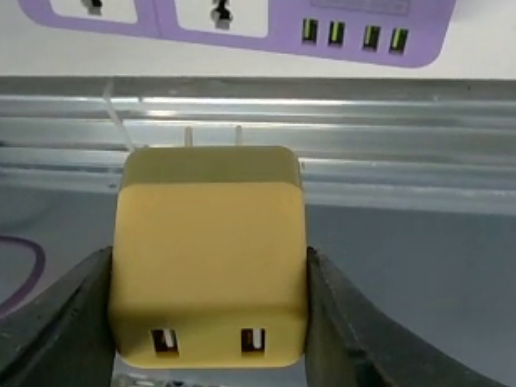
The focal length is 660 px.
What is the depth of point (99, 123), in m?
0.36
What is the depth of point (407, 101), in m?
0.30
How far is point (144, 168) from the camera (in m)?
0.15
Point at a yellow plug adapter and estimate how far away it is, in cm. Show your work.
Location: (208, 287)
Opposite edges: (208, 148), (208, 367)
Apparent size = 367 − 148 = 219 px
Actual size ≈ 4.8 cm
Depth = focal length × actual size ÷ apparent size = 660 × 4.8 ÷ 219 = 14.5 cm
